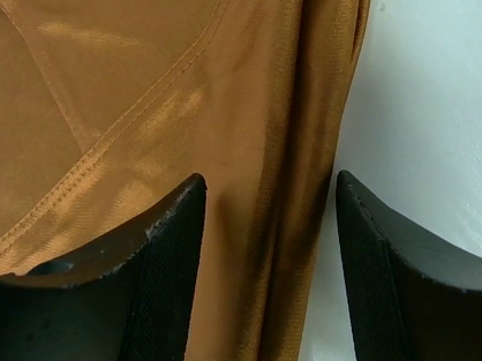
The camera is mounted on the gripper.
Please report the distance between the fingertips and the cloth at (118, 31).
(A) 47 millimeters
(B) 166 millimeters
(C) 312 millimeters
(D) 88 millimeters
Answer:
D
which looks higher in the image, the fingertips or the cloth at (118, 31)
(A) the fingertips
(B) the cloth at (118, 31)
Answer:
B
